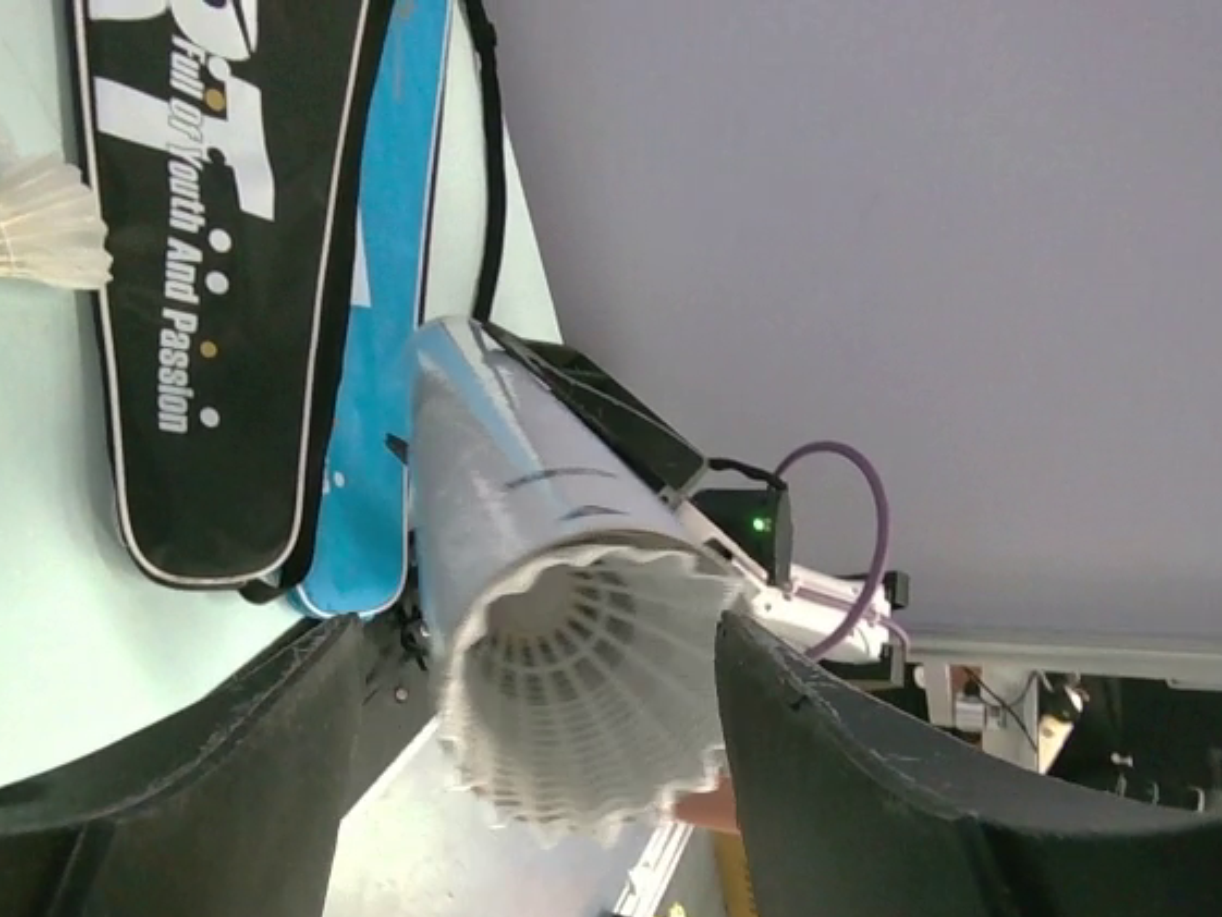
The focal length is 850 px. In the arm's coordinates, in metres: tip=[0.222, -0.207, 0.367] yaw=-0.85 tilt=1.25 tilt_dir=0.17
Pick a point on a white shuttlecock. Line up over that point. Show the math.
White shuttlecock: at (40, 229)
Going straight down, the gripper lands at: (465, 628)
Error right in the image: about 0.066 m (as if seen from straight overhead; perspective puts the point's pixel left of the landing spot)
Error up in the image: about 0.170 m
Image right, in the arm's axes = (cos(yaw), sin(yaw)) = (cos(-0.85), sin(-0.85)) = (0.660, -0.751)
Image up, in the arm's axes = (-sin(yaw), cos(yaw)) = (0.751, 0.660)
Move = error right * image right + error up * image up = 0.066 * (0.660, -0.751) + 0.170 * (0.751, 0.660) = (0.171, 0.063) m
New position = tip + move = (0.222, -0.207) + (0.171, 0.063) = (0.393, -0.144) m
Distance to move = sqrt(0.171^2 + 0.063^2) = 0.182 m
Already lined up (within 0.02 m)? 0.182 >= 0.02, so no
